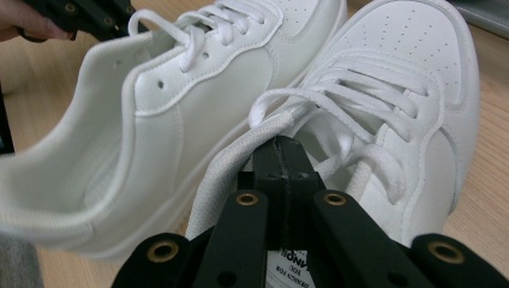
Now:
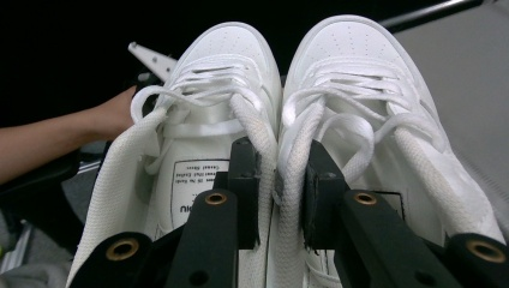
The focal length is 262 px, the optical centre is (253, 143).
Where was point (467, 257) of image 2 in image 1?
on the gripper
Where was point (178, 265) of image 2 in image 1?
on the gripper
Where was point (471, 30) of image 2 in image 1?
out of view
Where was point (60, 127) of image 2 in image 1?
out of view
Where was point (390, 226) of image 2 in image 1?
on the gripper
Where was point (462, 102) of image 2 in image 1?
out of view
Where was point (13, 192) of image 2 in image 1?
out of view
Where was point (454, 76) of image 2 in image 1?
out of view
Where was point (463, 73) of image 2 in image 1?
out of view
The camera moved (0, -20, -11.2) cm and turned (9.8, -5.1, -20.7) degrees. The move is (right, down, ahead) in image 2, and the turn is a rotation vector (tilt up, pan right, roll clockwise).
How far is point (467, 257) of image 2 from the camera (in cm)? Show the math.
Same point in image 1: it moves with the camera, so can't triangulate
Depth by eye: about 5.3 cm
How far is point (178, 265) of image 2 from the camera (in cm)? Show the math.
Same point in image 1: it moves with the camera, so can't triangulate
Depth by eye: about 5.0 cm
